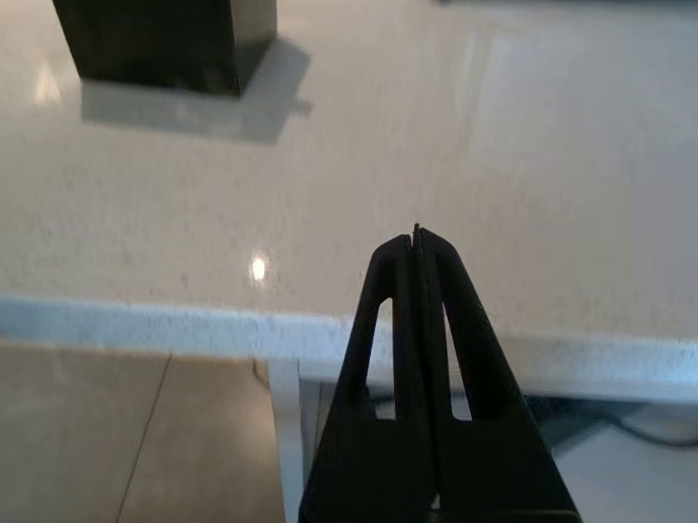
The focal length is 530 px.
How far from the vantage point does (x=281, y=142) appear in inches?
13.59

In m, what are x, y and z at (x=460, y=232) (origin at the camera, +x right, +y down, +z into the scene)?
(0.064, -0.016, 0.301)

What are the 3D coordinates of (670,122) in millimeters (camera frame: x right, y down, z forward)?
(242, -105, 389)

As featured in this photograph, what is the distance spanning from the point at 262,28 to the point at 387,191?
185 millimetres

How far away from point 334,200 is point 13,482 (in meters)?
1.056

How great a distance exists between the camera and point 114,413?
1.111 m

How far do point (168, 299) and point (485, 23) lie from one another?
38.6cm

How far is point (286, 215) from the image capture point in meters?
0.302

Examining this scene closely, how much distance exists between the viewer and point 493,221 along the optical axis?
1.012ft

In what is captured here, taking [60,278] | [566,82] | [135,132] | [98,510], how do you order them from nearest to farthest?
[60,278] < [135,132] < [566,82] < [98,510]

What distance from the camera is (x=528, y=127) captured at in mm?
373

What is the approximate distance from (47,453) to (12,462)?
0.065 meters

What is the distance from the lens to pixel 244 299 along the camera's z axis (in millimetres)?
261

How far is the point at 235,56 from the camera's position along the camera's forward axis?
0.366m

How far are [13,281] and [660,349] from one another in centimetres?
32.3

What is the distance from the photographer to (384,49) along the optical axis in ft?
1.430

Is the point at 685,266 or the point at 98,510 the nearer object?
the point at 685,266

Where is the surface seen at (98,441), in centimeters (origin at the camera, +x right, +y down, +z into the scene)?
(-50.0, 36.0, 107.3)

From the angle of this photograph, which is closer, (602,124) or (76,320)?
(76,320)

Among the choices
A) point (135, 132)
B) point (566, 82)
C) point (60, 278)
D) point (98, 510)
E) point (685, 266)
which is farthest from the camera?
point (98, 510)

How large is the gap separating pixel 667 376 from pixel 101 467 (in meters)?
1.063

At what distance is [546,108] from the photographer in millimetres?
391

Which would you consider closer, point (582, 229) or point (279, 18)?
point (582, 229)
